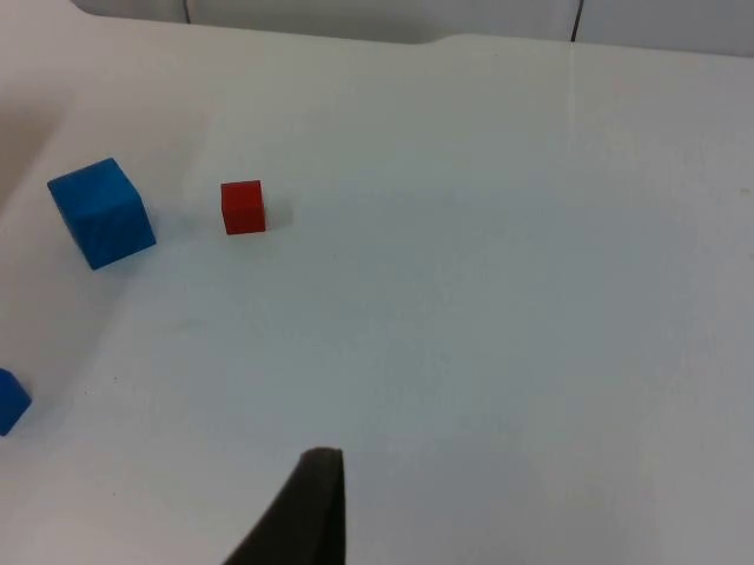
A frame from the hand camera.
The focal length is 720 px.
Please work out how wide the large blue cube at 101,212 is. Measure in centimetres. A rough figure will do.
It's about 5 cm across.

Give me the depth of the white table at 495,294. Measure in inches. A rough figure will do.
About 20 in from the camera.

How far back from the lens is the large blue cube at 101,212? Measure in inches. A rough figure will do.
I'd estimate 19 in.

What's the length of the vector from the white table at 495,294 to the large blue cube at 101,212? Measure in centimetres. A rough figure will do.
The distance is about 28 cm.

